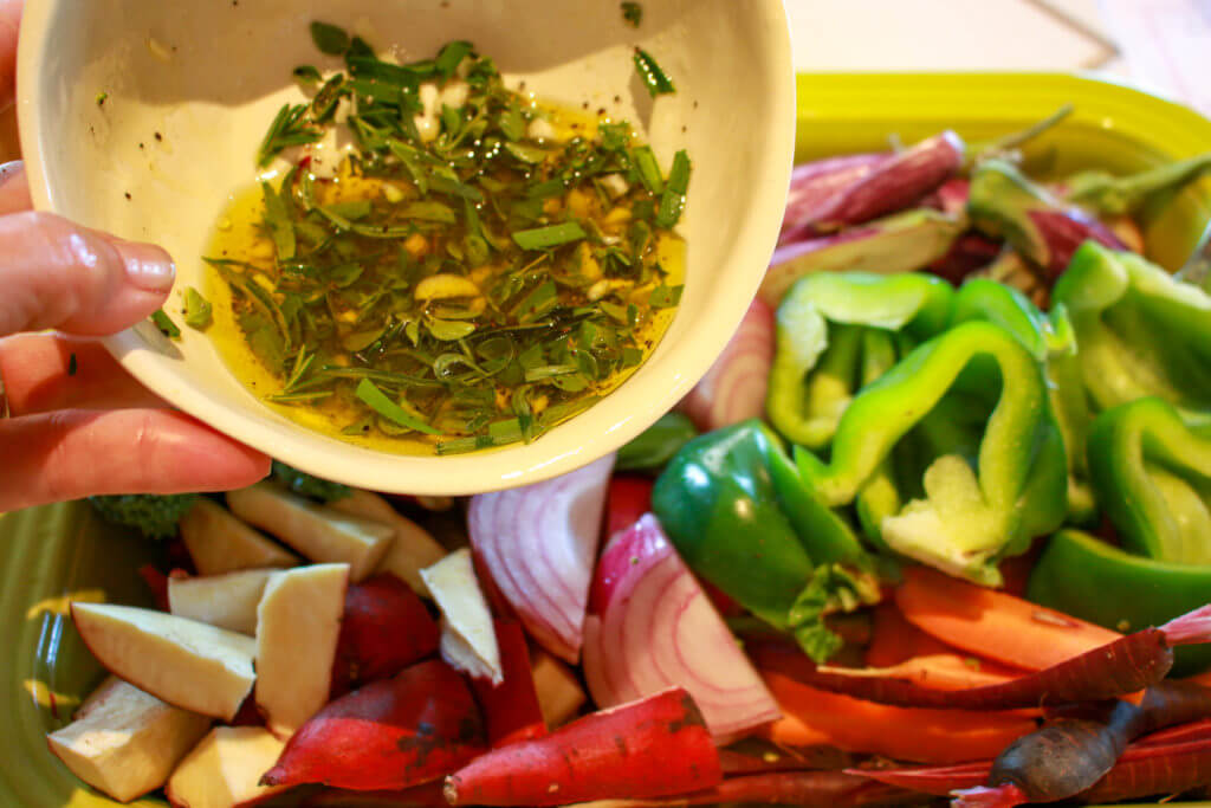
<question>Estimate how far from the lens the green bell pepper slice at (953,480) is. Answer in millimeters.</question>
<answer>~236 mm</answer>
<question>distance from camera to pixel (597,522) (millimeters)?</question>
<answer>~258 mm</answer>
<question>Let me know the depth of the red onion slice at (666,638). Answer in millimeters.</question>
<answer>~239 mm</answer>
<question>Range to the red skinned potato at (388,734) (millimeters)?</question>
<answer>~215 mm</answer>
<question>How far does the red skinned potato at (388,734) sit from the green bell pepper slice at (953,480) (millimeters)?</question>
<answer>~138 mm</answer>
